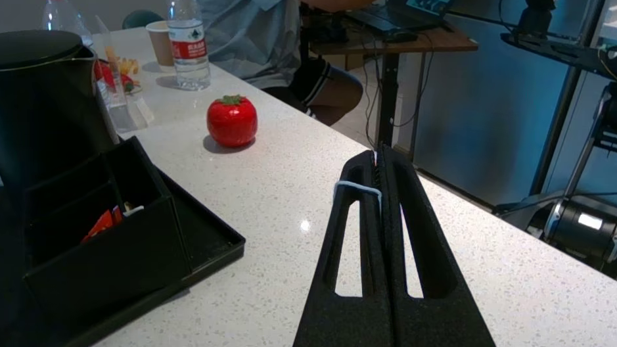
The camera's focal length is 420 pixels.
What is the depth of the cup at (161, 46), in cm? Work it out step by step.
True size ≈ 9.5 cm
Opposite edges: (155, 21), (167, 66)
Apparent size = √((167 − 155)² + (66 − 21)²) = 47 px
Depth = focal length × true size ÷ apparent size = 420 × 9.5 ÷ 47 = 84.9 cm
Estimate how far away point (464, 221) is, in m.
0.500
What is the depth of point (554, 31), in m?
1.385
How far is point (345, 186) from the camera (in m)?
0.106
